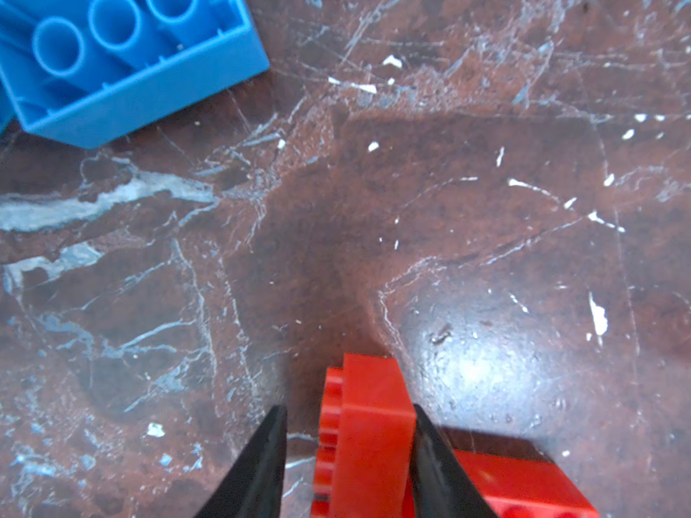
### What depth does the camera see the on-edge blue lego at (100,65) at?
About 8 cm.

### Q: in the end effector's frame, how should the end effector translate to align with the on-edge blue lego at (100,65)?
You'd go 6 cm left and 10 cm up.

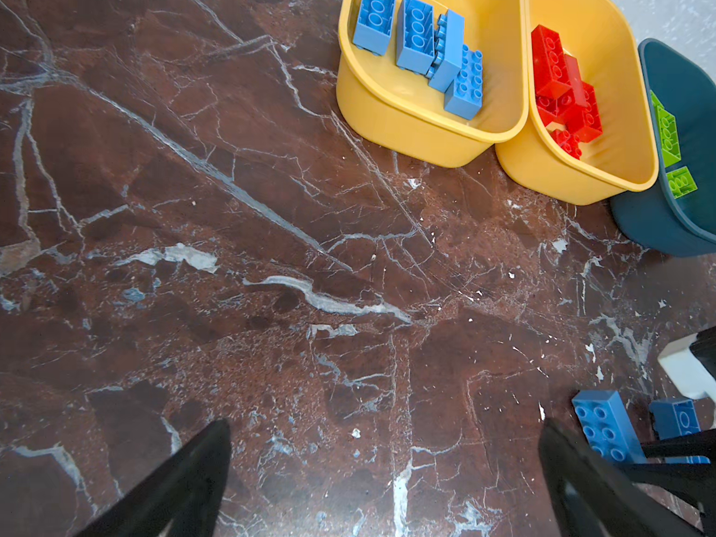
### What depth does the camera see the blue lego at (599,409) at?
About 26 cm.

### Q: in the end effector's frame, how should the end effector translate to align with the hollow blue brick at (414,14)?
You'd go 3 cm right and 15 cm up.

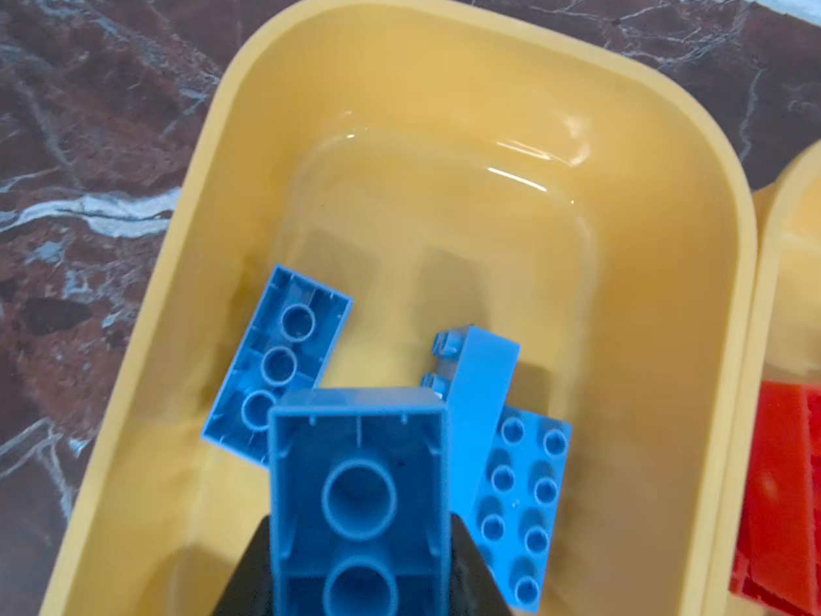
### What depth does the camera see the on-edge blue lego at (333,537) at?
About 7 cm.

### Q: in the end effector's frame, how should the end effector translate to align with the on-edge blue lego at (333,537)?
You'd go 0 cm left and 2 cm up.

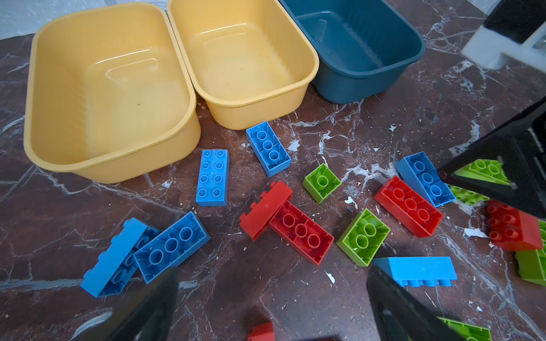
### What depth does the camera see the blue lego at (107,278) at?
About 17 cm.

